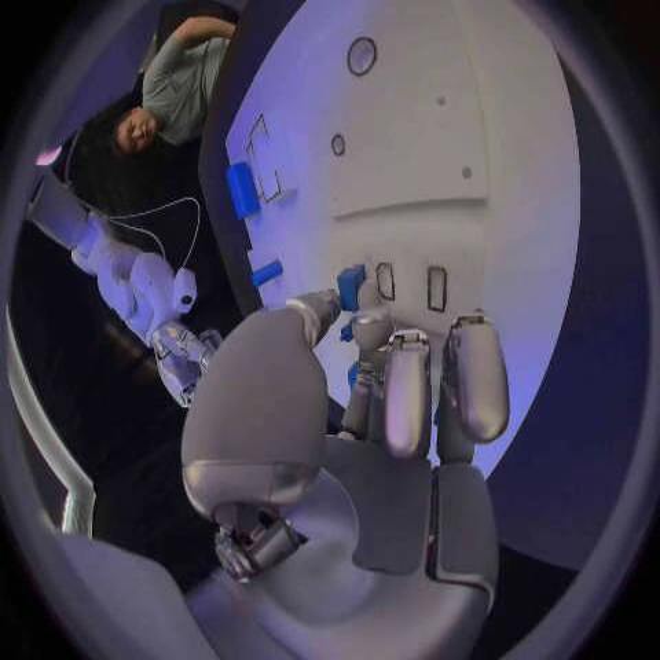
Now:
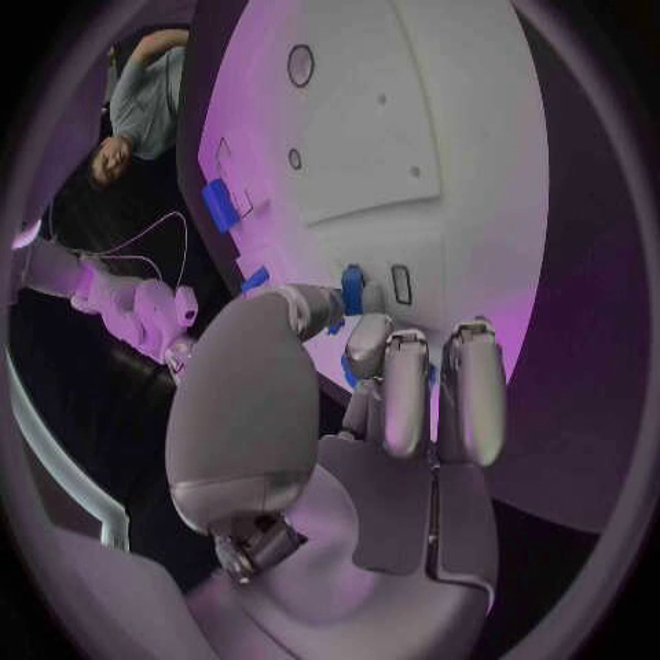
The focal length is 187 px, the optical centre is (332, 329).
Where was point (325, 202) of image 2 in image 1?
[363, 193]
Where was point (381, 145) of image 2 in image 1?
[434, 142]
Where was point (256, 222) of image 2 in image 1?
[278, 211]
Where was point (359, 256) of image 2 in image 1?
[392, 255]
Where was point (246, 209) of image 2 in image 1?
[272, 193]
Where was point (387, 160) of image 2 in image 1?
[438, 157]
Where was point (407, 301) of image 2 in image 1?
[440, 308]
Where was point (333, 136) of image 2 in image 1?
[385, 127]
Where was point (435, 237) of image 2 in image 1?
[476, 241]
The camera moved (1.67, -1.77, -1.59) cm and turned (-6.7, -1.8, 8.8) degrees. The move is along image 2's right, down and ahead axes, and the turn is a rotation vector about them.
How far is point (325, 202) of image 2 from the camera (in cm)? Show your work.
Match in image 1: (363, 193)
Lens distortion: too large to triangulate
Depth by eye ≈ 11.6 cm
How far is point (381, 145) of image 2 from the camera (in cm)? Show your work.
Match in image 1: (434, 142)
Lens distortion: too large to triangulate
Depth by eye ≈ 7.2 cm
